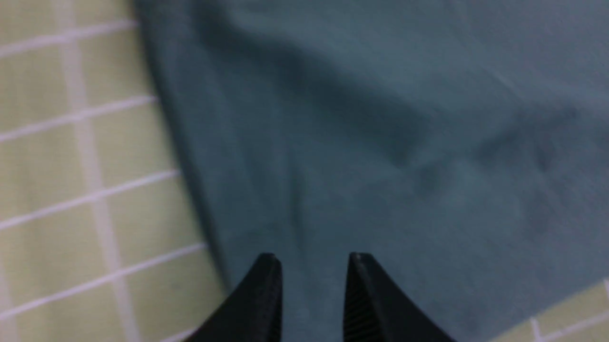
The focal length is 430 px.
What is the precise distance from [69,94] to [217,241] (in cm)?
9.1

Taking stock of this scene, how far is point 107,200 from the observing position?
18.9cm

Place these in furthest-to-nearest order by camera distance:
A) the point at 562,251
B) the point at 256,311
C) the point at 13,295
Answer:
the point at 562,251 > the point at 13,295 > the point at 256,311

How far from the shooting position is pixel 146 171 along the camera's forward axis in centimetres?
19.3

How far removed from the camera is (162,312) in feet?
0.628

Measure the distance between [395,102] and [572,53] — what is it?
0.103m

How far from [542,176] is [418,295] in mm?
90

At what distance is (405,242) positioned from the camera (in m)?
0.210

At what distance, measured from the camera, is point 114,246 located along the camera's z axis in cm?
18.9

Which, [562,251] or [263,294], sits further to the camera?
[562,251]

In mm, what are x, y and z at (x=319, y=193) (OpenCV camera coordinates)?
(6, 8, 204)

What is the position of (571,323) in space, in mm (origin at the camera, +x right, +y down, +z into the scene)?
(139, 77, 226)

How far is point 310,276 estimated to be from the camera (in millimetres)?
202

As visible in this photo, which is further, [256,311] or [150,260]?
[150,260]

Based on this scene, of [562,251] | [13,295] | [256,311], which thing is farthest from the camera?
[562,251]

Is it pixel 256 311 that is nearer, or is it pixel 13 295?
pixel 256 311

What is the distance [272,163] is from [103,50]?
3.56 inches

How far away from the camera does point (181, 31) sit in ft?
0.636

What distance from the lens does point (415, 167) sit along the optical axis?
0.211 meters

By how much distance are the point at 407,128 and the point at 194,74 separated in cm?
10.2

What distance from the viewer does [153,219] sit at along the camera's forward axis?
192 mm

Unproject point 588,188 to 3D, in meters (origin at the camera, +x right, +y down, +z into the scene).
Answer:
(0.148, 0.006, 0.226)
